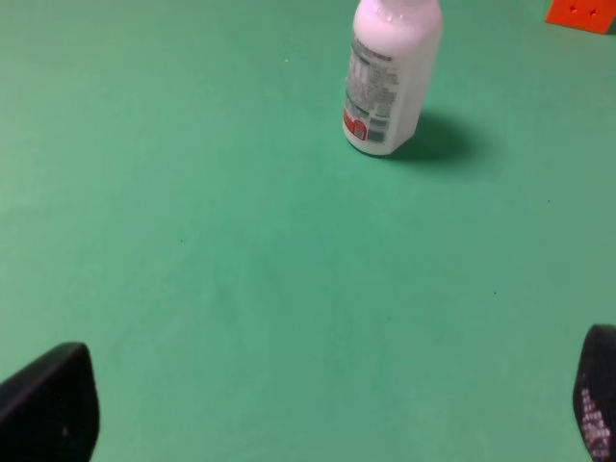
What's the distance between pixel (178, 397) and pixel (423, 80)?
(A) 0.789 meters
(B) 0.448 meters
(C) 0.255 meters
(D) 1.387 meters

C

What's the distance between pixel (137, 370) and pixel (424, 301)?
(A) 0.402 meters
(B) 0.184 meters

B

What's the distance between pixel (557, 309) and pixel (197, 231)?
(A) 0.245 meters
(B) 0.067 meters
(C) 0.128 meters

A

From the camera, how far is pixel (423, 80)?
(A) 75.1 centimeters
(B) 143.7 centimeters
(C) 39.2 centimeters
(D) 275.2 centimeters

C

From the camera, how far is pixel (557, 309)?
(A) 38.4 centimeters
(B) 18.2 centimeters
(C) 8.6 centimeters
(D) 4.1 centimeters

A

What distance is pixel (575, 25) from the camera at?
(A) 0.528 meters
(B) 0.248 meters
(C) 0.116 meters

A

